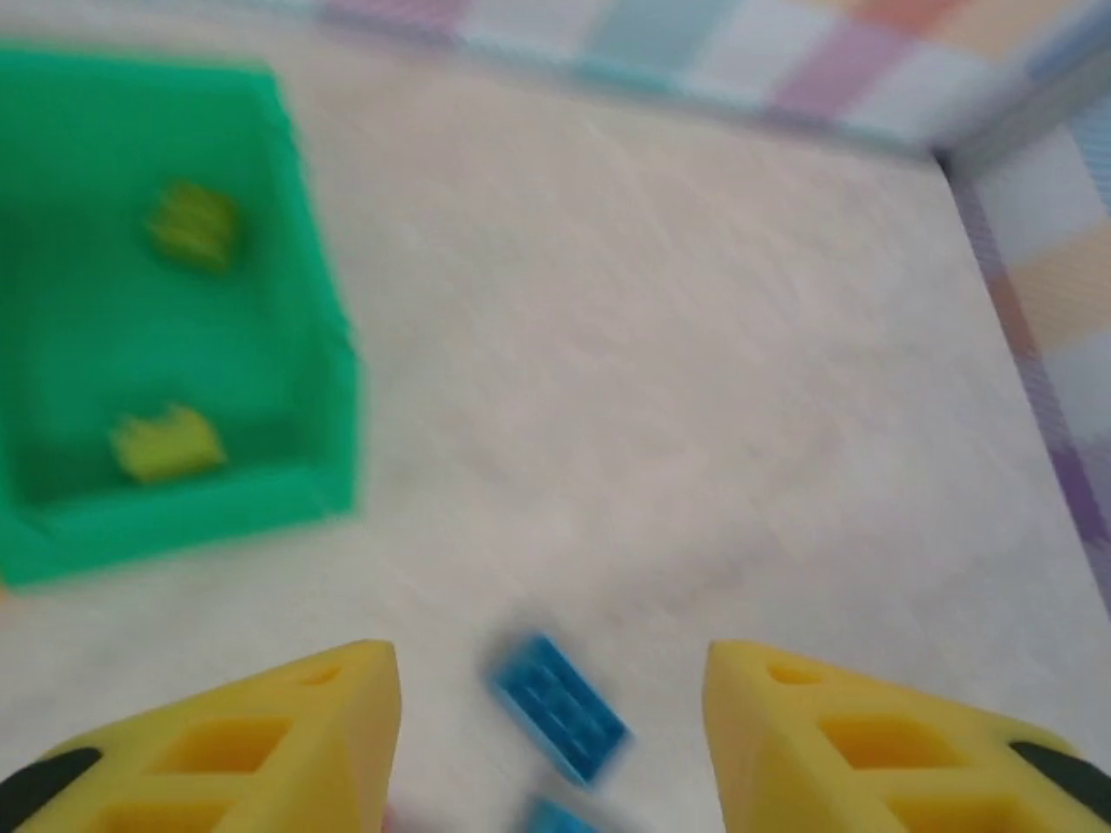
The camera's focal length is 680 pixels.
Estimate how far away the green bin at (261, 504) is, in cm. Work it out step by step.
Physical size ~ 18.3 cm
Edges: (179, 61), (179, 549)
Size in the image = 549 - 61 = 488 px
Depth = focal length * physical size / size in the image = 680 * 18.3 / 488 = 25.5 cm
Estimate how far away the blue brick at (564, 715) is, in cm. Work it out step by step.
Physical size ~ 6.7 cm
Edges: (509, 651), (607, 764)
Size in the image = sqrt((607 - 509)**2 + (764 - 651)**2) = 150 px
Depth = focal length * physical size / size in the image = 680 * 6.7 / 150 = 30.4 cm
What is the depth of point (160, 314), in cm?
29.7
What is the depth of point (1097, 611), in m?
0.52
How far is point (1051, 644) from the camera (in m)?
0.48
